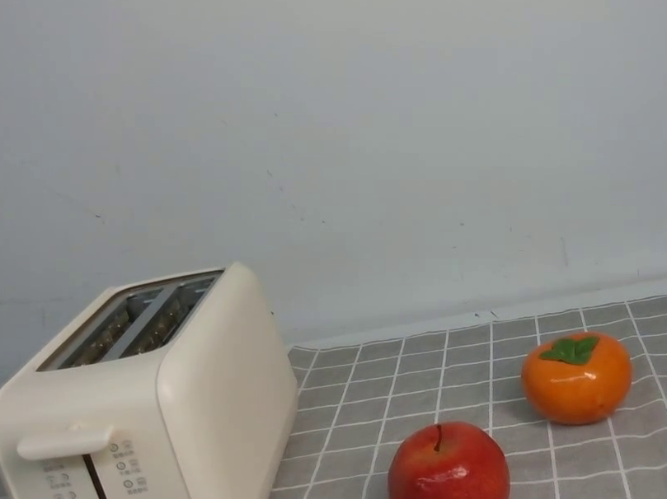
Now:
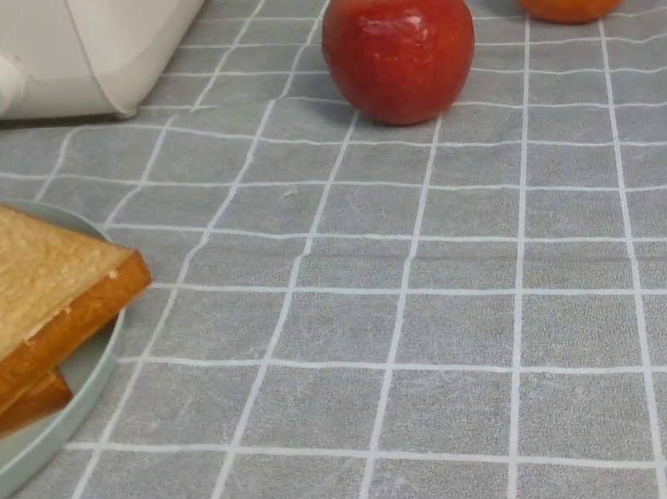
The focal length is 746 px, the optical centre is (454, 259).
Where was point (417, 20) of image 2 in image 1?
[463, 475]
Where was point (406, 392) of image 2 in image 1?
out of view
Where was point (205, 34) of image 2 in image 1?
[288, 474]
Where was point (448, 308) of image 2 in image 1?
out of view
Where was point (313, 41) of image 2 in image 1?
[376, 473]
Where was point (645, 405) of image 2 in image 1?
out of view
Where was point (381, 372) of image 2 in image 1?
out of view
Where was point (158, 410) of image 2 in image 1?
out of view
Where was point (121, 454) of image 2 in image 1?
out of view
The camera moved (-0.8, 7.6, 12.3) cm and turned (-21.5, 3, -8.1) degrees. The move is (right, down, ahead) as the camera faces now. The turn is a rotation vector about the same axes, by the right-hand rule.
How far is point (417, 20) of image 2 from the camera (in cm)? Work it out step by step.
Match in image 1: (463, 475)
Lens distortion: small
With the camera's turn undone = (463, 475) rotated by (21.5, -3, 8.1) degrees = (414, 186)
Shift in y = 186 - 20 = 166 px
Pixels from centre = 186 - 259 = -73 px
Depth = (focal length × move down - pixels from centre × move ahead) / shift = (746 × 7.6 - (-73) × 12.3) / 166 = (5669.6 - (-897.9)) / 166 = 6567.5 / 166 = 39.6 cm
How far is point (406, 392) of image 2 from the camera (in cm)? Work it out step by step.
Match in image 1: out of view, so can't triangulate
Estimated depth ≈ 29.4 cm
